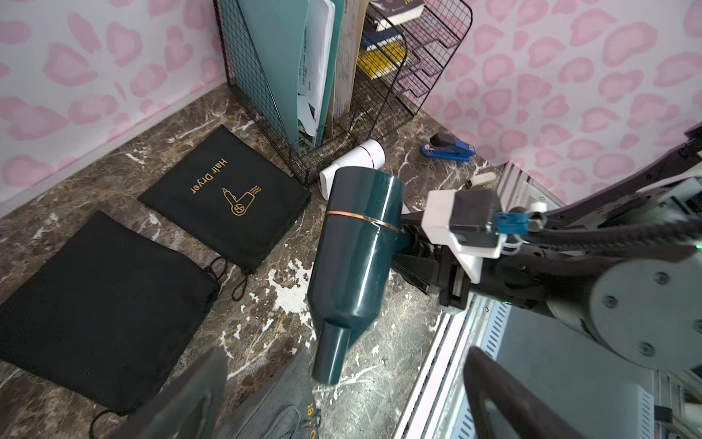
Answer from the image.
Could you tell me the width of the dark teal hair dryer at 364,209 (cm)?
Around 5.9 cm
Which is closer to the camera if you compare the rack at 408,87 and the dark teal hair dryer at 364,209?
The dark teal hair dryer
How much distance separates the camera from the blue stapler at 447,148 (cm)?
Around 65.7 cm
